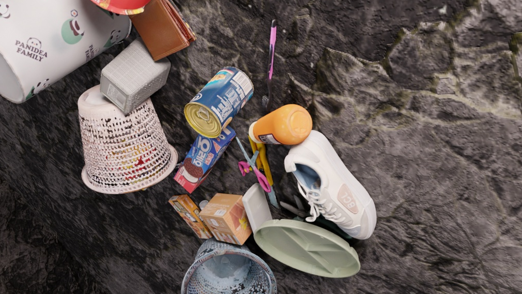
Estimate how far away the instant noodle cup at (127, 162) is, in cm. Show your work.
Edge pixels: (97, 167), (166, 167)
Actual span parallel to the image plane ≈ 18.2 cm
Span in the image = 166 - 97 = 69 px
Focal length ≈ 470 px
Depth = focal length * actual span / span in the image = 470 * 18.2 / 69 = 124.0 cm
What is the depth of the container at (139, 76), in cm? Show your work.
Edge pixels: (116, 106), (167, 59)
Actual span parallel to the image plane ≈ 13.7 cm
Span in the image = sqrt((167 - 116)^2 + (106 - 59)^2) = 69 px
Depth = focal length * actual span / span in the image = 470 * 13.7 / 69 = 93.3 cm
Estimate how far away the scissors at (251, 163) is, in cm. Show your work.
Edge pixels: (235, 137), (271, 192)
Actual span parallel to the image plane ≈ 13.3 cm
Span in the image = sqrt((271 - 235)^2 + (192 - 137)^2) = 66 px
Depth = focal length * actual span / span in the image = 470 * 13.3 / 66 = 94.7 cm
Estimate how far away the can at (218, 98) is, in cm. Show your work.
Edge pixels: (246, 74), (193, 129)
Actual span parallel to the image plane ≈ 13.1 cm
Span in the image = sqrt((246 - 193)^2 + (129 - 74)^2) = 76 px
Depth = focal length * actual span / span in the image = 470 * 13.1 / 76 = 81.0 cm
